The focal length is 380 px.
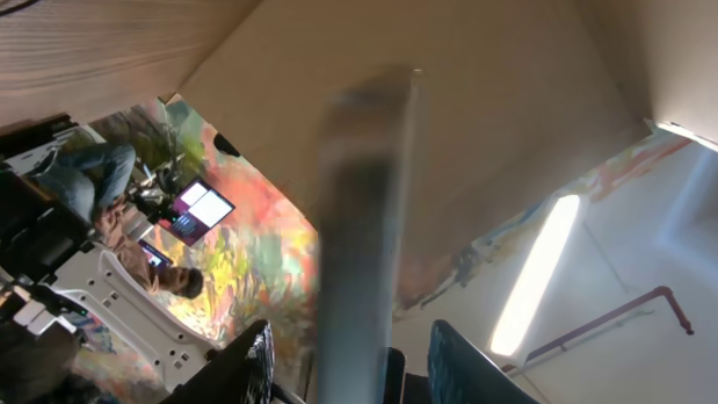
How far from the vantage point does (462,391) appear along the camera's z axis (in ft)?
0.223

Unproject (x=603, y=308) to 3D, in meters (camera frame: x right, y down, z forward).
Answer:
(1.940, 0.841, 2.964)

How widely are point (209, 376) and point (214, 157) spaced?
2526 millimetres

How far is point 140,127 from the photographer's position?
222.3 cm

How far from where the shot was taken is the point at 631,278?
2.945 metres

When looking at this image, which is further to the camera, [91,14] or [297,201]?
[297,201]

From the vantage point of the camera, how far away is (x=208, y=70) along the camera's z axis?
0.852 meters

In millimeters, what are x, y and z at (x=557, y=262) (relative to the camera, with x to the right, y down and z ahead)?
(1654, 508, 3131)

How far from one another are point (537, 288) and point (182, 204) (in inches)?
101.29

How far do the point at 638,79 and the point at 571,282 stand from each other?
275.9 centimetres

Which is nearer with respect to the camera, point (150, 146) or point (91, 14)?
point (91, 14)

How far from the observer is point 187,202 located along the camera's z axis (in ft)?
7.905

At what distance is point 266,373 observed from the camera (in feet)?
0.278

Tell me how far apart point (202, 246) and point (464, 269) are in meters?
2.260

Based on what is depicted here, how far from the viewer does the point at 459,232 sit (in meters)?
1.013

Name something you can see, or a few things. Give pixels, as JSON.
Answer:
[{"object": "blurred grey bar", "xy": [362, 226]}]

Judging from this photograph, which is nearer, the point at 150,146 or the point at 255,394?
the point at 255,394

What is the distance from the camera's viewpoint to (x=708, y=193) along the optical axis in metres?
2.867
